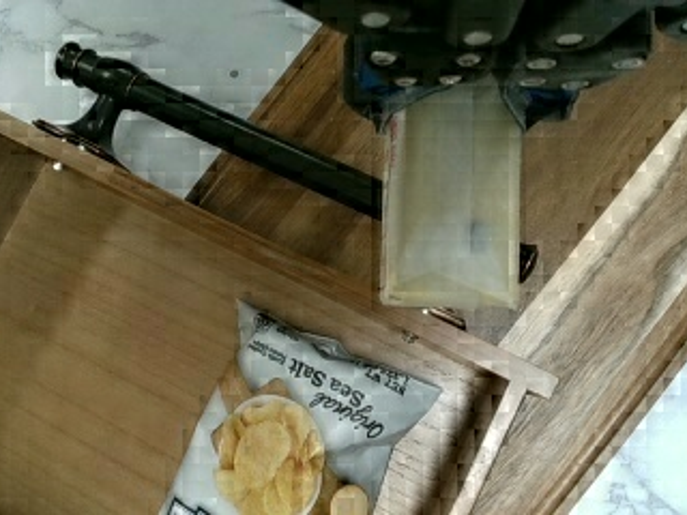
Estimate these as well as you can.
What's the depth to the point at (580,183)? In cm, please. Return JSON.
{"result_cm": 43.0}
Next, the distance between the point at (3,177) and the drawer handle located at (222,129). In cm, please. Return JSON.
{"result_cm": 16.5}
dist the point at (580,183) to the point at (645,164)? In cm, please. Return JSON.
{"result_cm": 4.1}
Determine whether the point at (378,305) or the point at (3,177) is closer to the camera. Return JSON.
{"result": "point at (378,305)"}
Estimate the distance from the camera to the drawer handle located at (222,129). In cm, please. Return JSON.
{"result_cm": 39.2}
